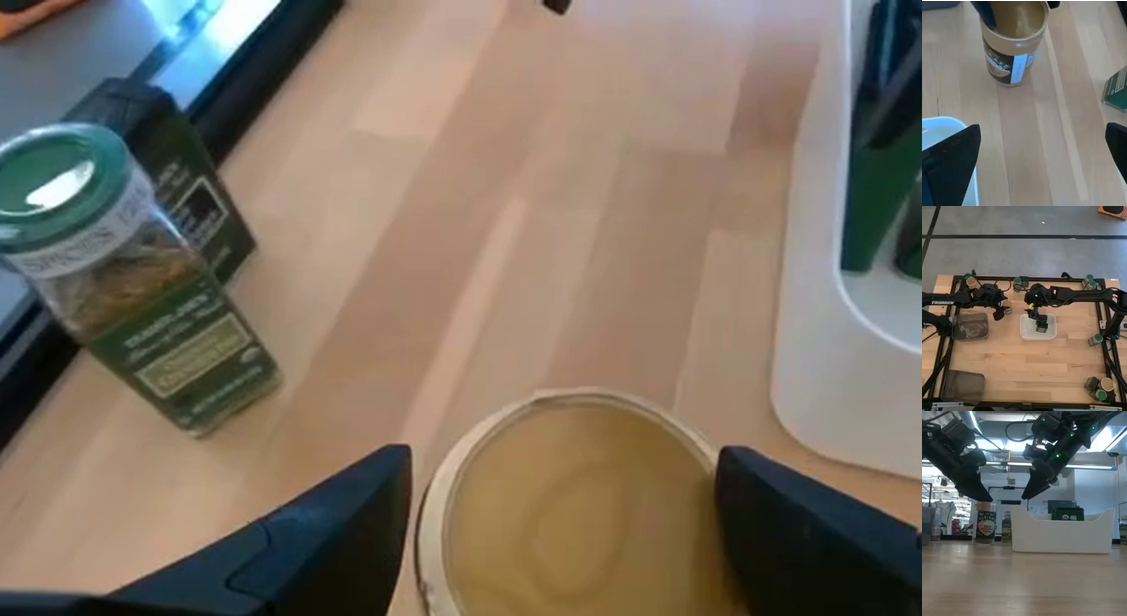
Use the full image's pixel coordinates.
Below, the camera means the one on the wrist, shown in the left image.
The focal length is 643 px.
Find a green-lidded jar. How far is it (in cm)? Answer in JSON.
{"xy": [117, 278], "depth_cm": 17.6}
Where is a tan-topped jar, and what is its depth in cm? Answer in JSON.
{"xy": [577, 530], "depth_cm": 10.8}
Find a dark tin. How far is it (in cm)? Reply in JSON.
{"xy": [166, 167], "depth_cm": 23.3}
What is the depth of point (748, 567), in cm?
9.4
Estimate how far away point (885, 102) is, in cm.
13.6
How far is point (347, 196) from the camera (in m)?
0.304
